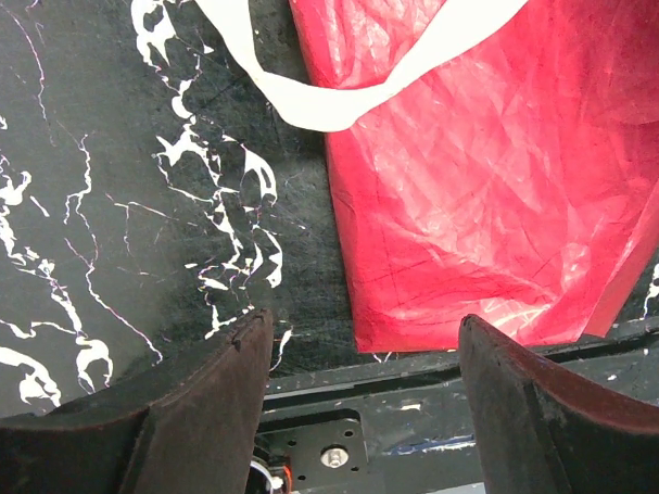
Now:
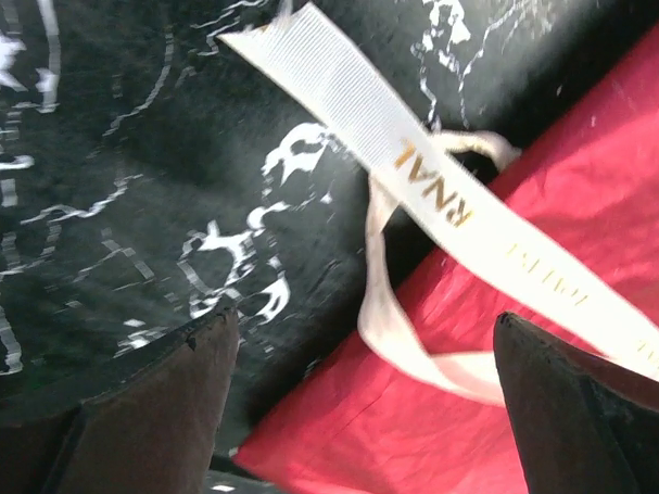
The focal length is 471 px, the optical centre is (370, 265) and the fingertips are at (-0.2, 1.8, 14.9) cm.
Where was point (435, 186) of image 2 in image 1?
out of view
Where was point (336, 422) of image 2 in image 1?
[372, 238]
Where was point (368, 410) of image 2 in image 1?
[384, 202]
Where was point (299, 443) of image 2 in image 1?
[373, 288]
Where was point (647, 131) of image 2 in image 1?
out of view
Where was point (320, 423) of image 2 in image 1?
[363, 250]
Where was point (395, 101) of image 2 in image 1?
out of view
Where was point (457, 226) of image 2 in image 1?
out of view
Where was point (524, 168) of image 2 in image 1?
out of view
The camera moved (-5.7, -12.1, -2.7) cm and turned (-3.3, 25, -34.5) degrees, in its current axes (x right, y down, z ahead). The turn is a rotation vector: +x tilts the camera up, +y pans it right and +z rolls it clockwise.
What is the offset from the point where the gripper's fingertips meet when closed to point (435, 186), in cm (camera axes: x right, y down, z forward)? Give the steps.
Same point in image 1: out of view, so can't triangulate
Estimated depth ≈ 16.6 cm
Right of the camera = (x - centre x) * depth / focal length = (435 - 370) * 16.6 / 471 = 2.3 cm
Down from the camera = (y - centre y) * depth / focal length = (186 - 265) * 16.6 / 471 = -2.8 cm
Offset = (right, down, depth) - fingertips = (2.3, -2.8, 16.6) - (-0.2, 1.8, 14.9) = (2.5, -4.6, 1.7) cm
If I closed now, would that point be between the fingertips? no
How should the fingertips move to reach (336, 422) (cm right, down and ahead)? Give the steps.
Same point in image 1: (372, 238)
Lens distortion: small
With the camera's turn undone = (372, 238) rotated by (3.3, -25, 34.5) degrees = (192, 150)
Shift in y = 150 - 422 = -272 px
Pixels from centre = 150 - 265 = -115 px
Depth = (focal length * move down - pixels from centre * move ahead) / shift = (471 * (-12.1) - (-115) * (-2.7)) / (-272) = (-5699.1 - 310.5) / (-272) = -6009.6 / (-272) = 22.1 cm
Right of the camera = (x - centre x) * depth / focal length = (336 - 370) * 22.1 / 471 = -1.6 cm
Down from the camera = (y - centre y) * depth / focal length = (422 - 265) * 22.1 / 471 = 7.4 cm
Offset = (right, down, depth) - fingertips = (-1.6, 7.4, 22.1) - (-0.2, 1.8, 14.9) = (-1.4, 5.6, 7.2) cm
If I closed now, would that point be between the fingertips? no
